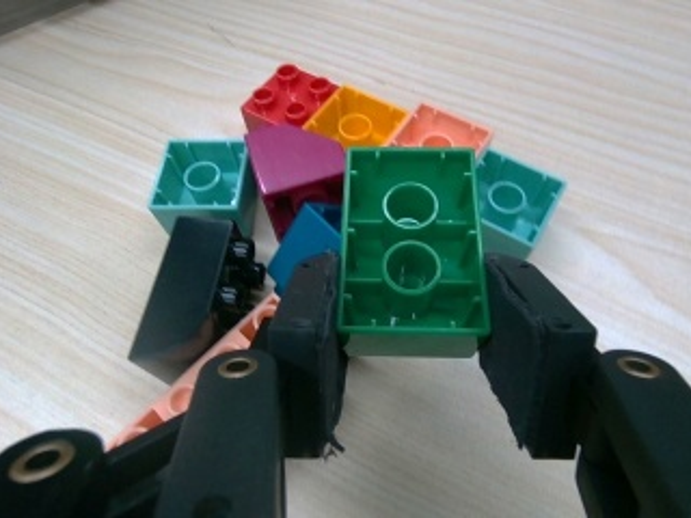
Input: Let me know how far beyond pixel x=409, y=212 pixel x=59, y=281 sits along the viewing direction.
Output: It's 81 millimeters farther away.
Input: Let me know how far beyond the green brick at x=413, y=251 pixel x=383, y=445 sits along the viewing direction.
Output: It's 58 millimeters farther away.
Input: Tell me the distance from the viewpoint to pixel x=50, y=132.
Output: I'd say 220 millimeters.
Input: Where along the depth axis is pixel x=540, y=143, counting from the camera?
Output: Its depth is about 201 millimeters.
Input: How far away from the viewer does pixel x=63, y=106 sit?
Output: It's roughly 227 millimeters from the lens.
